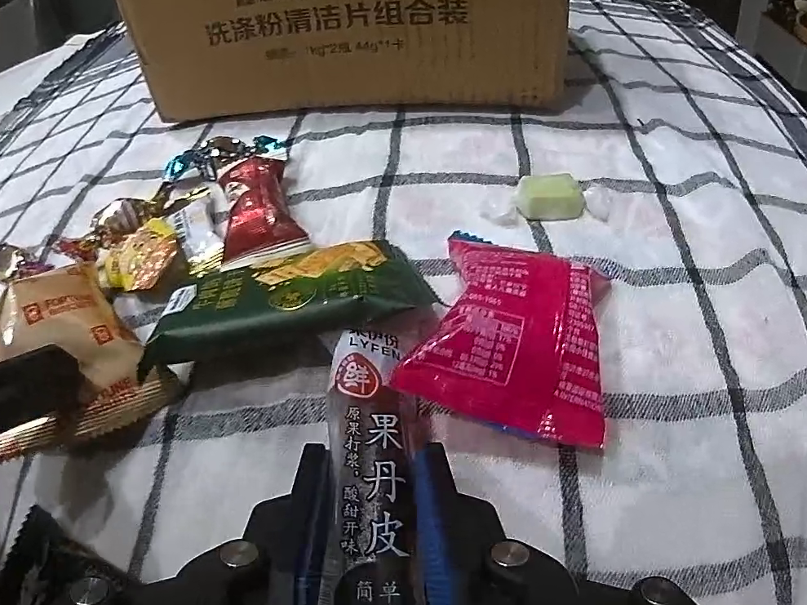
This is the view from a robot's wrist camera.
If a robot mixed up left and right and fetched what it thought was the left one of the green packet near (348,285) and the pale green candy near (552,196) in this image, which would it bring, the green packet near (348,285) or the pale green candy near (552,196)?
the pale green candy

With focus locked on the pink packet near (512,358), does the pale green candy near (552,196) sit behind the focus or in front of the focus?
behind the focus

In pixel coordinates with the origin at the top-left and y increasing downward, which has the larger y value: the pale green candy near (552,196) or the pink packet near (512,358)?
the pink packet

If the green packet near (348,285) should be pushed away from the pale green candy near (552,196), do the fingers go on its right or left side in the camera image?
right

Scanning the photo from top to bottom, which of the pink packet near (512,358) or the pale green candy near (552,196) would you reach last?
the pink packet

